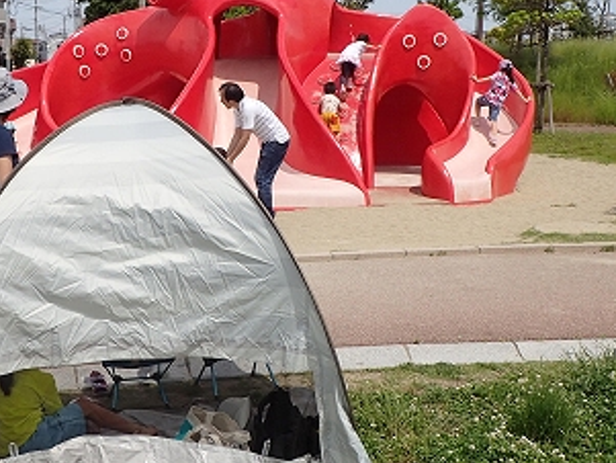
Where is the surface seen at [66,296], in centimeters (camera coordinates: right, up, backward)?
(-129, -35, -489)

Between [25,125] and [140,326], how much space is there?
12.1m

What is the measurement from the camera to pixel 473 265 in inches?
385

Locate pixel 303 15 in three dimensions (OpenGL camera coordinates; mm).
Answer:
(-76, 3564, -15341)

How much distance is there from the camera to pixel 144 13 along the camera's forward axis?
16.2 metres

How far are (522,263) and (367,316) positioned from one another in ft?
8.64

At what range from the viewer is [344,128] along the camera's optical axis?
14.9 m

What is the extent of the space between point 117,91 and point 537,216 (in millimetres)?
7650

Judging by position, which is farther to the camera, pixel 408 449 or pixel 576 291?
pixel 576 291

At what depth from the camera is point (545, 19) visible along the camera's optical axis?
2934cm

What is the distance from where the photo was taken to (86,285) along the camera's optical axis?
4926 millimetres

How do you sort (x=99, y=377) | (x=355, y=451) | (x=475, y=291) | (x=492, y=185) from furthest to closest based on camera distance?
1. (x=492, y=185)
2. (x=475, y=291)
3. (x=99, y=377)
4. (x=355, y=451)

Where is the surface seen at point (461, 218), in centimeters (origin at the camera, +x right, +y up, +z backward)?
(200, 18, -1257)

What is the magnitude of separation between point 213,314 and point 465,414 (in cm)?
173

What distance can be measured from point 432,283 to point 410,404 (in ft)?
10.7

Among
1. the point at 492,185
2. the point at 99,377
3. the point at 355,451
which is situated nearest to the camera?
the point at 355,451

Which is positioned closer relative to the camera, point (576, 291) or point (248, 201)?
point (248, 201)

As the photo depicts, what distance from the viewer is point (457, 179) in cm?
1397

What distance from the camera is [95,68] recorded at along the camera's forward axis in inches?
640

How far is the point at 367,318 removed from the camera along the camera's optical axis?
7.85 meters

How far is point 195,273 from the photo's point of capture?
200 inches

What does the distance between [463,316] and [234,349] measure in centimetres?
324

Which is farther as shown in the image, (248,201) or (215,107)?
(215,107)
